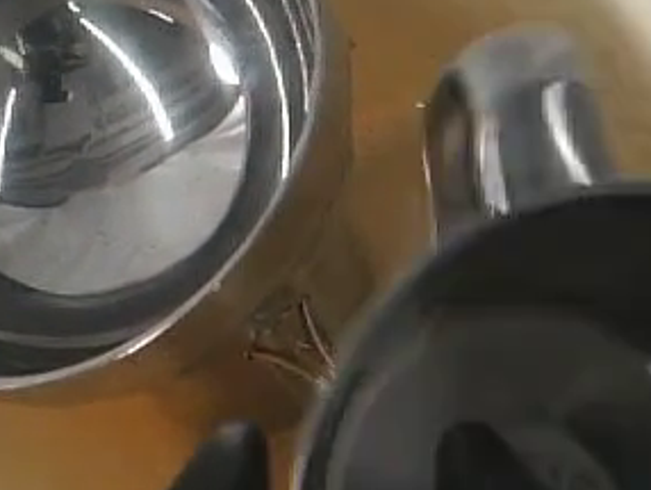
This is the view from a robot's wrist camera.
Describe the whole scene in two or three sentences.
A shiny, round metal container with a reflective inside sits at the upper left on a brownish-orange surface. At the right is another round container with a dark interior, with a shiny metal piece just above it. Dark, blurry tips that look like gripper fingers show along the bottom edge.
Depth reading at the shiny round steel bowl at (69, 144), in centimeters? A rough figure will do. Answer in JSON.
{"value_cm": 26}
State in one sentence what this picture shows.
The picture shows a close-up view of shiny round metal containers on a brownish-orange surface, with dark gripper tips at the bottom.
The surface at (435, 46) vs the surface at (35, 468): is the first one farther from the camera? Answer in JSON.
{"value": true}
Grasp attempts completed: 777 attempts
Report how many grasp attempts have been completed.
777 grasp attempts have been completed.
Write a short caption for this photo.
Shiny metal containers on a brown surface
